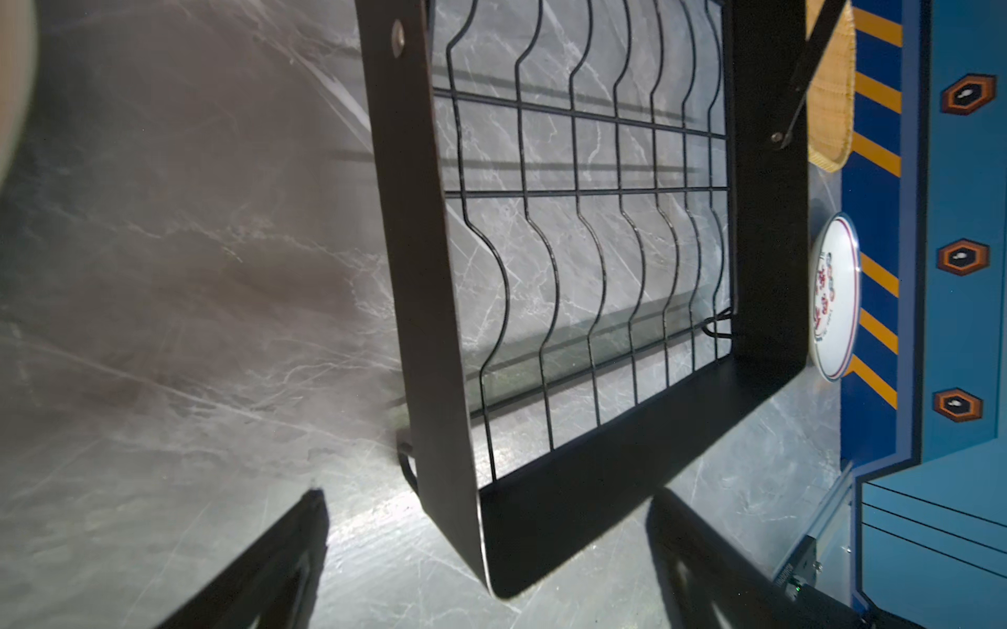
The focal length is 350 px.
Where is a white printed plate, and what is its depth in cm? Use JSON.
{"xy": [835, 295], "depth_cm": 49.9}
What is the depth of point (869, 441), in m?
0.58
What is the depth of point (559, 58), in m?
0.20
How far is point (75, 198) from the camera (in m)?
0.10
